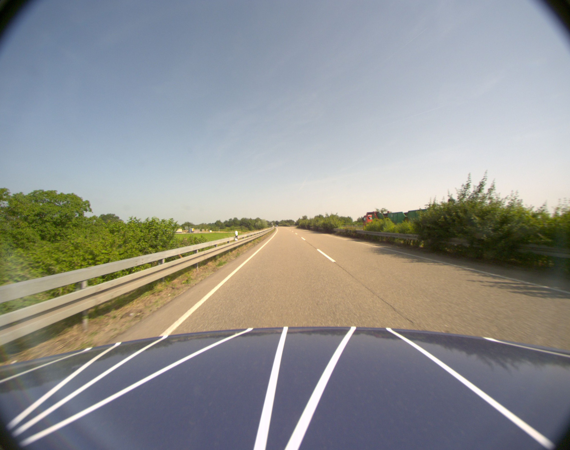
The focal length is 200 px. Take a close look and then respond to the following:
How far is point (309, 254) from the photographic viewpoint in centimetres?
1114

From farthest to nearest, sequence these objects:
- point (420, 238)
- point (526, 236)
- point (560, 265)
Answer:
point (420, 238) → point (526, 236) → point (560, 265)

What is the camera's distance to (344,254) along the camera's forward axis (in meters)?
10.6

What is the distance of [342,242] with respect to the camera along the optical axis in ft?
56.3

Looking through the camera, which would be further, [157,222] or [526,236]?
[157,222]

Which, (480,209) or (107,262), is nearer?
(107,262)

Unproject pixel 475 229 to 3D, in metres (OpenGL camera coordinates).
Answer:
(7.01, -0.09, -7.39)

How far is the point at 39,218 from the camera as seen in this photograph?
4117 centimetres

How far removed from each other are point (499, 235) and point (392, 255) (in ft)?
12.9

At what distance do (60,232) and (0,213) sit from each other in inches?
673

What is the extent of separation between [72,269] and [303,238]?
18.9 meters

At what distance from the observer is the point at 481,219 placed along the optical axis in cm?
726

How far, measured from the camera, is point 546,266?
5.67 meters

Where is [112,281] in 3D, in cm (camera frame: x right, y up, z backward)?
(-315, -98, -363)

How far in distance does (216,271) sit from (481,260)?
32.8 ft

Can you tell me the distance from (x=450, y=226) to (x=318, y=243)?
9642 mm

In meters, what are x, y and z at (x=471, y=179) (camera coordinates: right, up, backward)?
(7.92, 2.02, -8.54)

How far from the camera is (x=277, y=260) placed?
9.55 metres

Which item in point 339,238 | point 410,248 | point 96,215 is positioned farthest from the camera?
point 96,215

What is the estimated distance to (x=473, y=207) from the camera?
7.89 metres

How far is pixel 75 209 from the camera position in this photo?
138ft

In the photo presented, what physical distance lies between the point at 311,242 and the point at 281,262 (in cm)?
948

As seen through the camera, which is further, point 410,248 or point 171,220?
point 410,248
